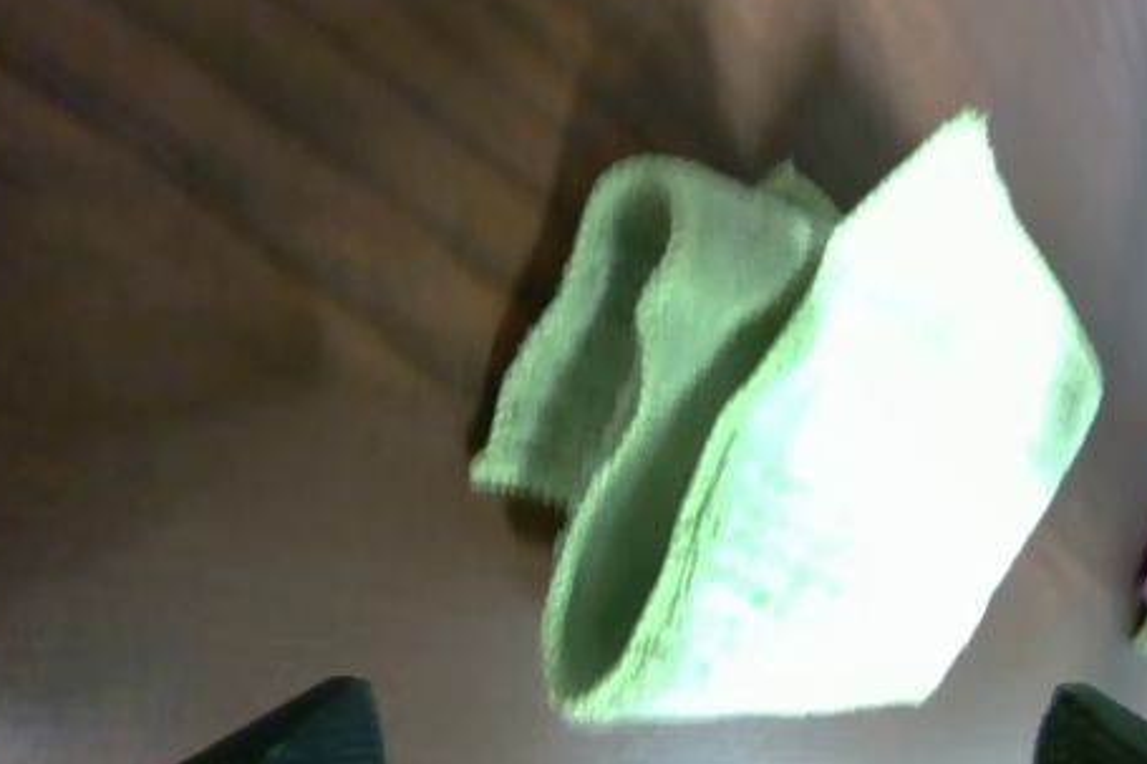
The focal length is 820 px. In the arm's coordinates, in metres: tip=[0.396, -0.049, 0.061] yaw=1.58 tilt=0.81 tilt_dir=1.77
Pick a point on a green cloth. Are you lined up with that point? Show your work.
Green cloth: at (797, 452)
Spot straight below the gripper: (399, 533)
Error right in the image ~ 0.058 m
Error up in the image ~ 0.010 m
Image right, in the arm's axes = (cos(yaw), sin(yaw)) = (cos(1.58), sin(1.58)) = (-0.009, 1.000)
Image up, in the arm's axes = (-sin(yaw), cos(yaw)) = (-1.000, -0.009)
Move = error right * image right + error up * image up = 0.058 * (-0.009, 1.000) + 0.010 * (-1.000, -0.009) = (-0.011, 0.058) m
Target = tip + move = (0.396, -0.049) + (-0.011, 0.058) = (0.385, 0.009) m
Length of the move = sqrt((-0.011)**2 + 0.058**2) = 0.059 m
Lined up (within 0.02 m)? 0.059 >= 0.02, so no
